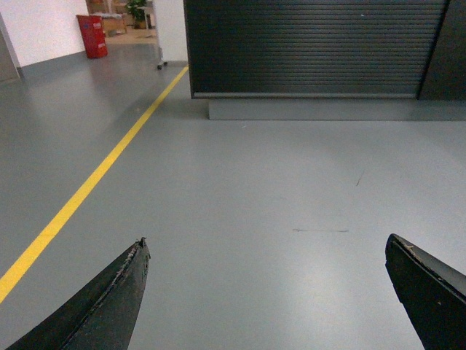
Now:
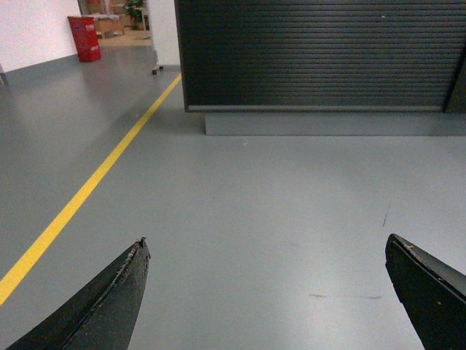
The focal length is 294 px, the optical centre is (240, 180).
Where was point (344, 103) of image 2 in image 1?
[333, 91]
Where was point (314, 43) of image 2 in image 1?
[305, 37]
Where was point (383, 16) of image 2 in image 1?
[368, 14]
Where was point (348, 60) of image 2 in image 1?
[335, 52]
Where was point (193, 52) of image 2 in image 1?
[200, 45]
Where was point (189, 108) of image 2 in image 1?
[195, 95]
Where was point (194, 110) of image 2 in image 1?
[199, 97]
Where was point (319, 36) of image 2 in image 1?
[310, 32]
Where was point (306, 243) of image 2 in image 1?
[296, 200]
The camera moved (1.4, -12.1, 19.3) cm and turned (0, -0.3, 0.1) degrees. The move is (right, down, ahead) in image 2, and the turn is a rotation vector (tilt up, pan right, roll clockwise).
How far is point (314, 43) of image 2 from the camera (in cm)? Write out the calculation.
Match in image 1: (305, 37)
Lens distortion: small
Corrected for the turn = (305, 37) rotated by (0, 0.3, -0.1) degrees = (306, 37)
Shift in x = 306 − 314 = -8 px, too small to triangulate
Depth by eye ≈ 131.0 cm
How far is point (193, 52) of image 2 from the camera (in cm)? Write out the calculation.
Match in image 1: (200, 45)
Lens distortion: small
Corrected for the turn = (200, 45) rotated by (0, 0.3, -0.1) degrees = (201, 45)
Shift in x = 201 − 193 = 8 px, too small to triangulate
Depth by eye ≈ 133.5 cm
